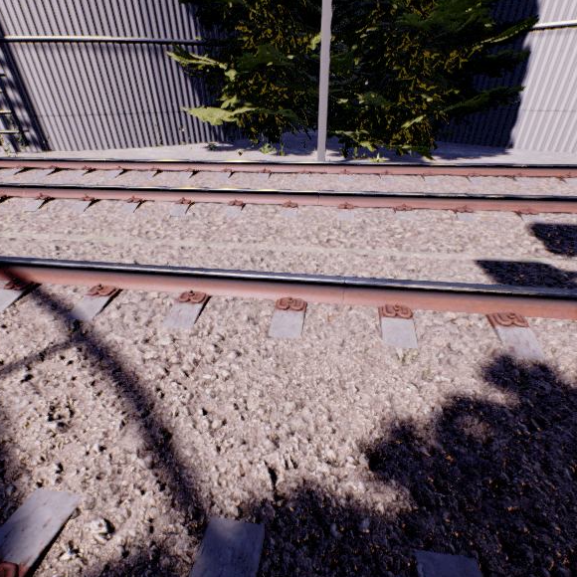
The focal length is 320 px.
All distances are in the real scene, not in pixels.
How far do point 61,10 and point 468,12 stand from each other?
1016cm

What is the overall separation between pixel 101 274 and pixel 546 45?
11.7m

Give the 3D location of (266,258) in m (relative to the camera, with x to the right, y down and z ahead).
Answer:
(-0.24, -0.32, 3.41)

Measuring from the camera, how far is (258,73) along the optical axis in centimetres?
901

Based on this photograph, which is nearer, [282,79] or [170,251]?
[170,251]

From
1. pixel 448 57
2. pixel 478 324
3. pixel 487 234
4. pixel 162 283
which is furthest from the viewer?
pixel 448 57

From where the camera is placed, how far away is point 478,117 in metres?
9.96

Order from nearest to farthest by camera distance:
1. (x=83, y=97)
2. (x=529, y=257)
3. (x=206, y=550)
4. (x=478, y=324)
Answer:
(x=206, y=550) < (x=478, y=324) < (x=529, y=257) < (x=83, y=97)

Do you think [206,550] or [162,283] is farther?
[162,283]

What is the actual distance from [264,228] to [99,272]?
2.01 meters

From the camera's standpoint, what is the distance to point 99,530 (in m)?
1.21

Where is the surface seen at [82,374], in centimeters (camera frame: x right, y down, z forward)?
(-126, 53, 193)

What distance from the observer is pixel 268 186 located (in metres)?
5.69

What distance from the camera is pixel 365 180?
593 centimetres

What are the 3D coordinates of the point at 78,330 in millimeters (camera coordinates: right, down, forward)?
(-1515, 308, 2292)

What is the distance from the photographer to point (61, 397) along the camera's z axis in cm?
179

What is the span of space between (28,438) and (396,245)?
359cm

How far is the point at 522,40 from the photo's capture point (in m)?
8.63

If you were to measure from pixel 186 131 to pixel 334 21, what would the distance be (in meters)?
5.56

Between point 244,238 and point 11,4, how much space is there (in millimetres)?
10553

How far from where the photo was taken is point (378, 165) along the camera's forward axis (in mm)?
6159

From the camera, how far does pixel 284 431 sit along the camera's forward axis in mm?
1576

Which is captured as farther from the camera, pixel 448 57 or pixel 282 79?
pixel 282 79
